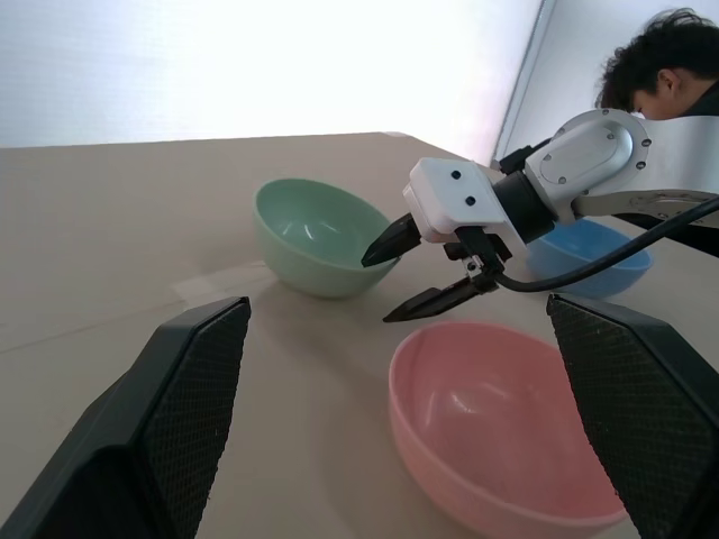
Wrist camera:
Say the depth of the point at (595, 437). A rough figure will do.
It's about 8 centimeters away.
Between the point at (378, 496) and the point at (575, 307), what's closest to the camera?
The point at (575, 307), by the look of it.
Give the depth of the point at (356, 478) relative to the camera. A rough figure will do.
The point at (356, 478) sits about 23 centimeters away.
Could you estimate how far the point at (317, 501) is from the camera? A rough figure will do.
I'd estimate 21 centimeters.
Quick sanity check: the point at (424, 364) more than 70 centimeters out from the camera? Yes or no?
No.
